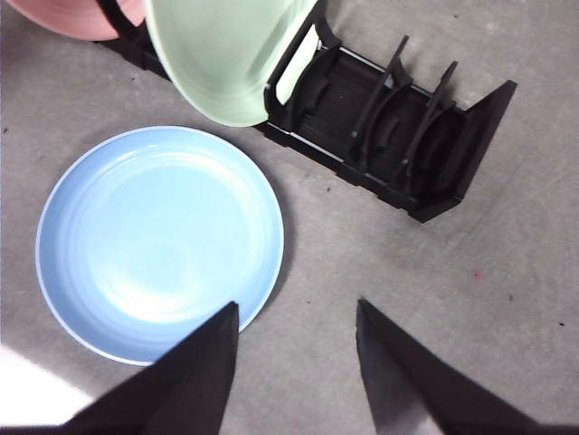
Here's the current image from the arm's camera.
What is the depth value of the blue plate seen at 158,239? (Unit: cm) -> The range from the camera to the blue plate seen at 158,239 is 36.2 centimeters.
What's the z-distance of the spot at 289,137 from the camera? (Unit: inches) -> The depth of the spot at 289,137 is 14.9 inches.
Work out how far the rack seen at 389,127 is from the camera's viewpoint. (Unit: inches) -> Looking through the camera, the rack seen at 389,127 is about 15.4 inches away.
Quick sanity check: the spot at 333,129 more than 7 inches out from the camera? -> yes
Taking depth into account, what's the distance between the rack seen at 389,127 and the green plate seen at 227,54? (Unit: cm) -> The estimated distance from the green plate seen at 227,54 to the rack seen at 389,127 is 16.2 centimeters.
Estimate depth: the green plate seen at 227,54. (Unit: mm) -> The green plate seen at 227,54 appears at a camera distance of 343 millimeters.
